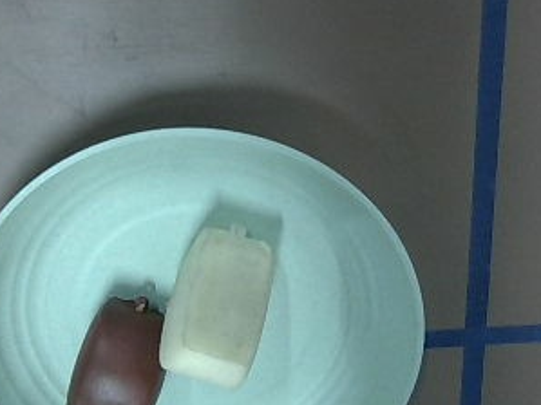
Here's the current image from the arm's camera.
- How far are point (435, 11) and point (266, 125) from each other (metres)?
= 0.081
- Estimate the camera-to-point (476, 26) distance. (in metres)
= 0.335
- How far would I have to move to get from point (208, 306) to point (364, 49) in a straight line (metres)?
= 0.119
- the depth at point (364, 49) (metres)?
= 0.337
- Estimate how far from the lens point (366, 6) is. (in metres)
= 0.330
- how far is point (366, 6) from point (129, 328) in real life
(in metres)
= 0.164
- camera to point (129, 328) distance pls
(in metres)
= 0.353
